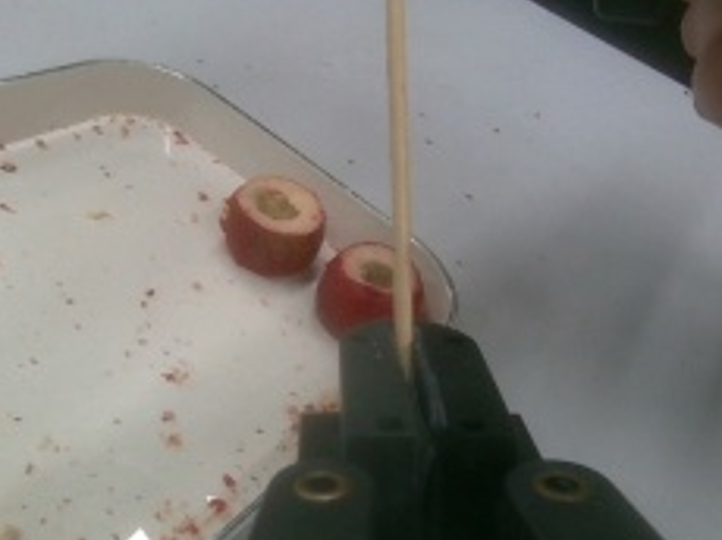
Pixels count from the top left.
To reach the tray @ (51, 375), the fruit @ (274, 218) would have to move horizontally in the image, toward the left.
Sliding the tray @ (51, 375) over to the fruit @ (274, 218) would move it in the image in this vertical direction: up.
